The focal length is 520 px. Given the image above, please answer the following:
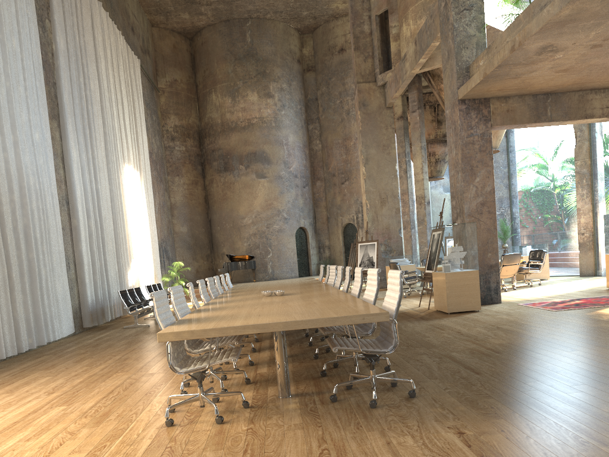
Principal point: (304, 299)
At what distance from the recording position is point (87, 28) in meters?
13.2

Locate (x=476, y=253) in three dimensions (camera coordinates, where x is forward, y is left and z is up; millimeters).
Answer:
(56601, -18581, 4981)

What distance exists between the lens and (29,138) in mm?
9315

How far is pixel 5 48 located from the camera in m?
8.66

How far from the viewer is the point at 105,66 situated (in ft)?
47.3

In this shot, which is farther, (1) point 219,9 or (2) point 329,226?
(2) point 329,226

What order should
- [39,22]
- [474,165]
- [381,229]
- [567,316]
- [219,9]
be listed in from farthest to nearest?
[219,9], [381,229], [39,22], [474,165], [567,316]

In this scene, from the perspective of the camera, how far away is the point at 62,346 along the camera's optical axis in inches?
367

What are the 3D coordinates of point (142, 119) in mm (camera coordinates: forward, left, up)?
(18191, 5641, 6258)

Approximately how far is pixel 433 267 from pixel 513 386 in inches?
1799

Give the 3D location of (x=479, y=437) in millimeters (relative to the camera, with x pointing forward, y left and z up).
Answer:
(3192, -1070, -845)

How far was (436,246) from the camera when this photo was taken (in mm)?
49654

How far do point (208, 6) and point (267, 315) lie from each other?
824 inches

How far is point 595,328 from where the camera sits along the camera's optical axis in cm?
650

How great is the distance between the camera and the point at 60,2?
1143 centimetres

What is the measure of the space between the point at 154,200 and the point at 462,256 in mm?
17090

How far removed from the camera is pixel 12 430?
423 centimetres

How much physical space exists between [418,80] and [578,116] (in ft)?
22.4

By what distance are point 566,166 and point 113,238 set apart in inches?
1147

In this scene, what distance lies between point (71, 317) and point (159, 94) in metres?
15.2

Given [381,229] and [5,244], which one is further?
[381,229]

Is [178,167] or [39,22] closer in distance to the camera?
[39,22]

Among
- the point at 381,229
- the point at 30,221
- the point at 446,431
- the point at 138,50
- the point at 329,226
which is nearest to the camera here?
the point at 446,431
